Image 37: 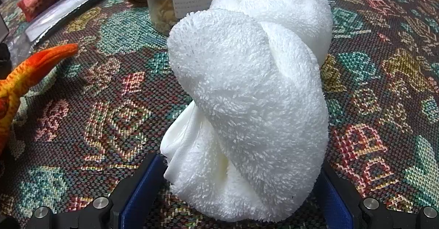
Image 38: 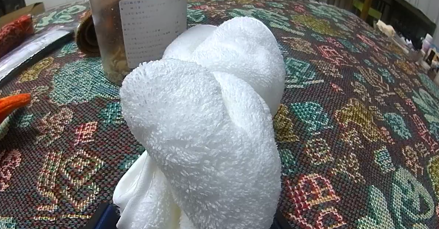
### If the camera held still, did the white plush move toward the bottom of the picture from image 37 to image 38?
Yes

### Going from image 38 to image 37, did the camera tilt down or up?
Down

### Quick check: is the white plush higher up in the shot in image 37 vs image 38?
Yes

